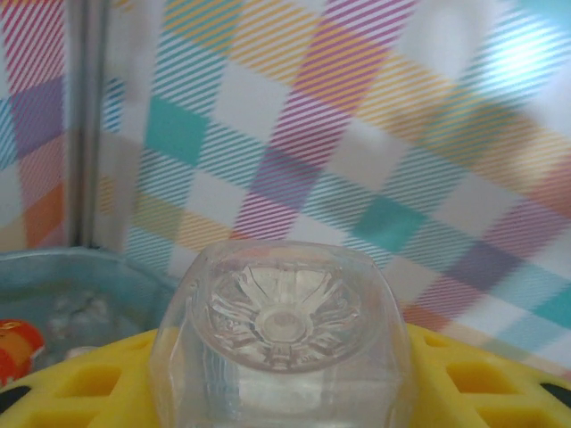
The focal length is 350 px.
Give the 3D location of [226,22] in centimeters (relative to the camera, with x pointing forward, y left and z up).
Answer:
(41.1, 6.4, 22.8)

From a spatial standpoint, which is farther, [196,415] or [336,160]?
[336,160]

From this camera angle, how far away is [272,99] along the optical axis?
0.457 metres

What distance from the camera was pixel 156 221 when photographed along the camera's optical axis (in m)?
0.623

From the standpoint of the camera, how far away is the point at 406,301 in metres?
0.637

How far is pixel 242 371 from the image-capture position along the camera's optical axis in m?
0.069

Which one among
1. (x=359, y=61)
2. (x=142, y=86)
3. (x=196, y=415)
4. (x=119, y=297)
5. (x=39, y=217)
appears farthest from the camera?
(x=39, y=217)

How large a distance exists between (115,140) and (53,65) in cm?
13.8

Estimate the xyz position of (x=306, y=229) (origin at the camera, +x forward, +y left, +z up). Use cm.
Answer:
(57.6, -4.3, -2.4)

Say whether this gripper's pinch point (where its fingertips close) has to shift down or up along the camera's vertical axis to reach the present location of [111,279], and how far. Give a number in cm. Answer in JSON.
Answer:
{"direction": "down", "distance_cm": 2.9}

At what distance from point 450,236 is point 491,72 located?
243 mm

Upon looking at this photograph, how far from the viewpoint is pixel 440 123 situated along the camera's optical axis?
439 millimetres

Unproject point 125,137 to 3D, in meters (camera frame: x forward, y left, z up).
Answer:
(0.529, 0.236, 0.118)

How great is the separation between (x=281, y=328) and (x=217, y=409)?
2.1 centimetres

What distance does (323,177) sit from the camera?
1.687 ft

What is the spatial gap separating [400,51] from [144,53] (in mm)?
318

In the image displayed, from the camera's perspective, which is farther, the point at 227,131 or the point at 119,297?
the point at 227,131

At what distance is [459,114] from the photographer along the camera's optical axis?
43.0 cm

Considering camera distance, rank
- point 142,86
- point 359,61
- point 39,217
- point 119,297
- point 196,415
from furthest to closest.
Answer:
point 39,217 > point 142,86 > point 359,61 > point 119,297 > point 196,415

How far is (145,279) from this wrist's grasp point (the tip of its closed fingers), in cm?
28.6

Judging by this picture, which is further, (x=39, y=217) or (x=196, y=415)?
(x=39, y=217)

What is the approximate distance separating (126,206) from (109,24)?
29.3 centimetres

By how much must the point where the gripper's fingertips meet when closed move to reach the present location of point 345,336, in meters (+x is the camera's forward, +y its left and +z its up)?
(-0.014, -0.014, 0.008)

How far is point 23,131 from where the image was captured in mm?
414

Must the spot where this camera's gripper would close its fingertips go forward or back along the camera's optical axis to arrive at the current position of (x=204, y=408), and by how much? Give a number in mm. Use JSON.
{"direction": "back", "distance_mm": 26}

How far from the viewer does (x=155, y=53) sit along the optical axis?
0.446m

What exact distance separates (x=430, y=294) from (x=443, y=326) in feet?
0.307
